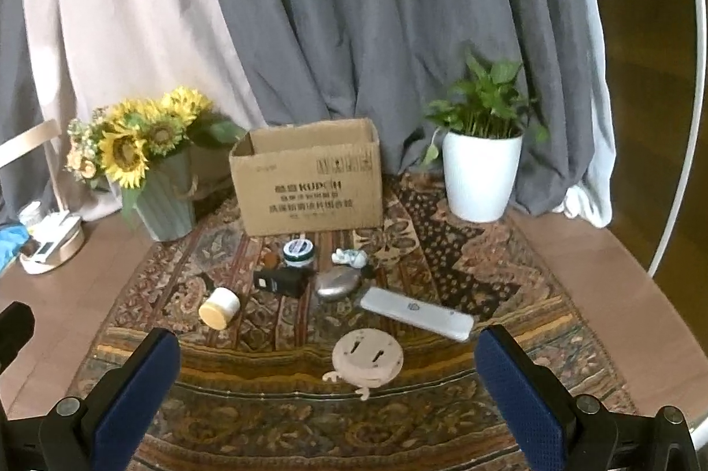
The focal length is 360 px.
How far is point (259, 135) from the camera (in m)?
0.640
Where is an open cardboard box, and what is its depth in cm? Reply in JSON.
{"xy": [310, 186], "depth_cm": 53.8}
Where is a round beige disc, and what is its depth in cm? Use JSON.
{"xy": [367, 357], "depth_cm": 32.5}
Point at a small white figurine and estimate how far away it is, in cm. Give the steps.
Pixel: (349, 258)
Edges: (331, 256), (367, 259)
Size in pixels = sqrt((367 - 331)**2 + (259 - 256)**2) = 36 px
Physical size ~ 5.2 cm
Distance = focal length * physical size / size in pixels = 360 * 5.2 / 36 = 52.0 cm
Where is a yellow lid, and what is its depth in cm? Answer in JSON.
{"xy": [219, 308], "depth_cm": 40.4}
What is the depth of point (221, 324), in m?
0.411
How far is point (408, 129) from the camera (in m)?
0.637
